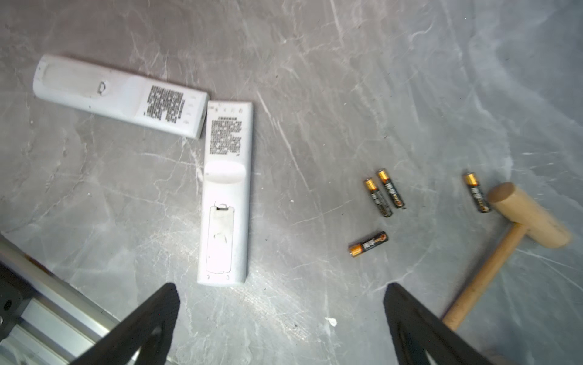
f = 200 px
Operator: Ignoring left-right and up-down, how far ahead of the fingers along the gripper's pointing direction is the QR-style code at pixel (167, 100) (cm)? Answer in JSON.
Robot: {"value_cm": 16.9}
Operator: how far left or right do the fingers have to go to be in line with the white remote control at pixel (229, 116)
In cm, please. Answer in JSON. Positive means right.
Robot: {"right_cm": -5.7}
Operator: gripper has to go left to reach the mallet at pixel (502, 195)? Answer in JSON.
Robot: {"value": false}
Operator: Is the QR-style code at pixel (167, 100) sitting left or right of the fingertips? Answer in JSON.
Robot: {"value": "left"}
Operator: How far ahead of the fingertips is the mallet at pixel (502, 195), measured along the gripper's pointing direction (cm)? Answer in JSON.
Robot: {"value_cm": 12.0}
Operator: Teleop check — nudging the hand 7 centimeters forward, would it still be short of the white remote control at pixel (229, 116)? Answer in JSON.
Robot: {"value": true}
